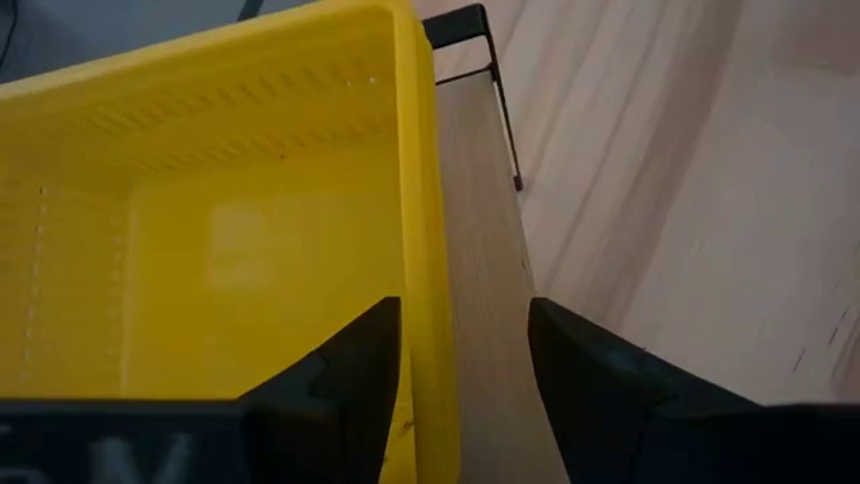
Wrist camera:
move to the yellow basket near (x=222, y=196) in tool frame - 9.9 centimeters to the left; 1.3 centimeters up; 8.1 centimeters forward
